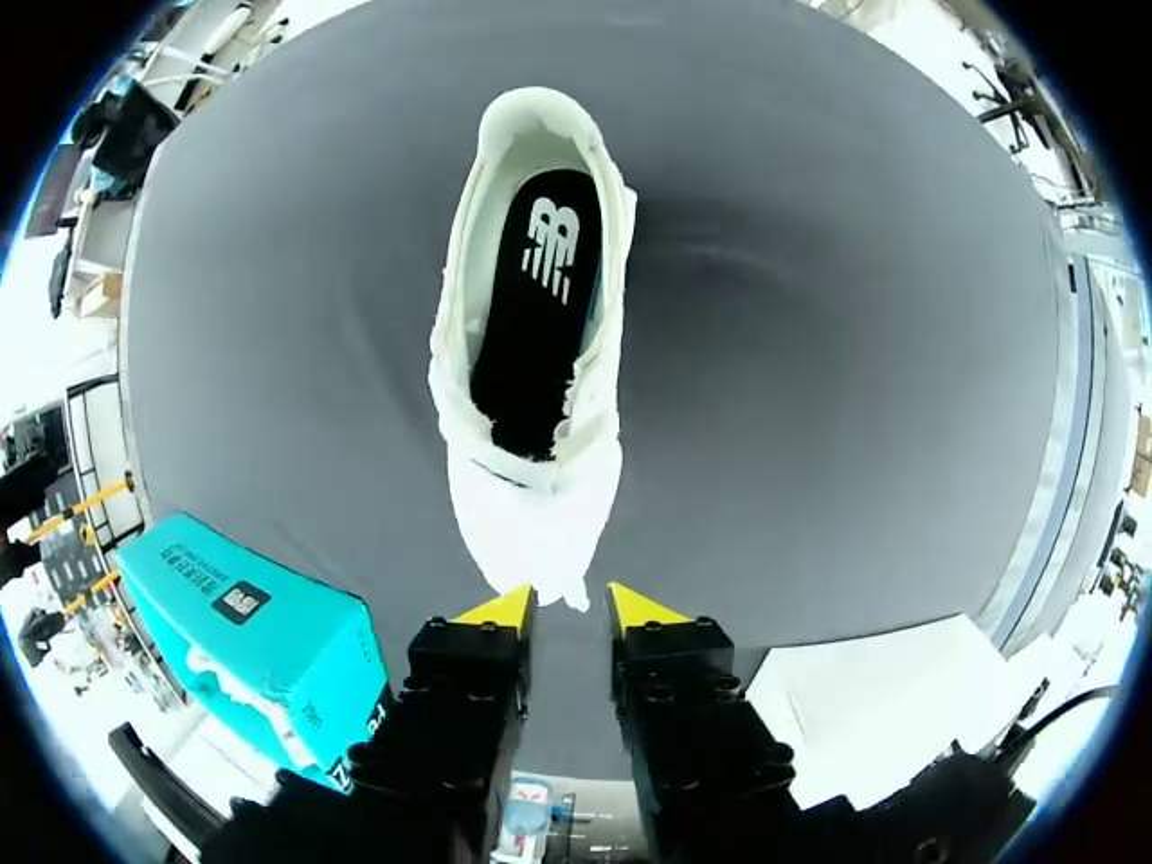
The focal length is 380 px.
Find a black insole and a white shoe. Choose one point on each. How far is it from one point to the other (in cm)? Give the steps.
Black insole: at (549, 242), depth: about 18.7 cm
White shoe: at (530, 315), depth: about 20.3 cm
Offset in the image plane: about 4.0 cm
Depth offset = 20.3 - 18.7 = 1.6 cm
Total distance = sqrt(offset in the image plane^2 + depth offset^2) = sqrt(4.0^2 + 1.6^2) = 4.3 cm
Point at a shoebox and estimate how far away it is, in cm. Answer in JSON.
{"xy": [301, 679], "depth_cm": 20.0}
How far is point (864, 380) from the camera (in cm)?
22.6
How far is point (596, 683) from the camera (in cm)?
31.5
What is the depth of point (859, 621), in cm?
28.0
